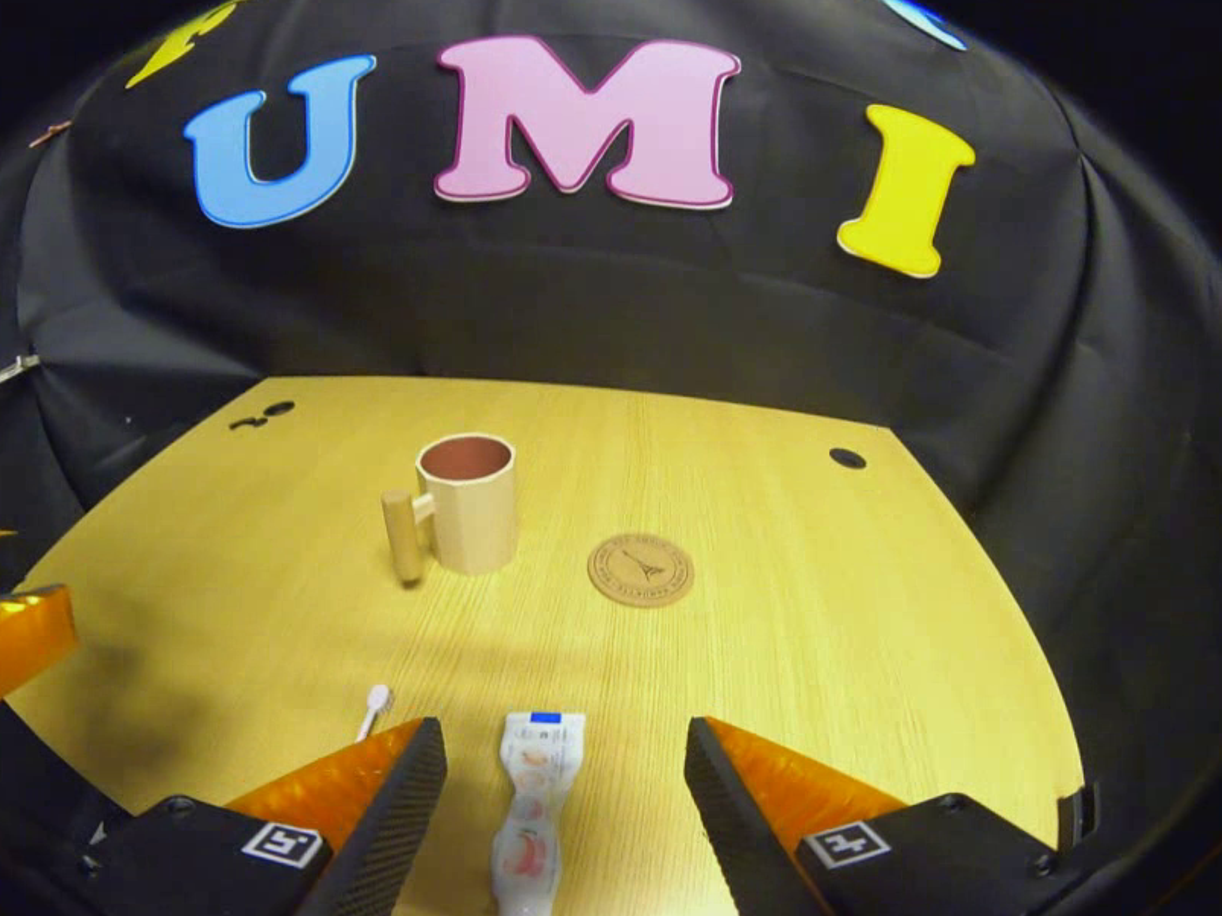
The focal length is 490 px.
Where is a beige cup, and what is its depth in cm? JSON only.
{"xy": [463, 466], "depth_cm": 38.7}
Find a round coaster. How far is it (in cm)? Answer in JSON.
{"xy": [639, 565], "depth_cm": 39.5}
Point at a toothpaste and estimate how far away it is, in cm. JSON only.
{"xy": [544, 735], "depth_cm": 25.3}
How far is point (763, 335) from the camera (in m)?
0.594
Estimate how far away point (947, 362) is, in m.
0.537
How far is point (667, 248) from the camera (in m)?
0.518
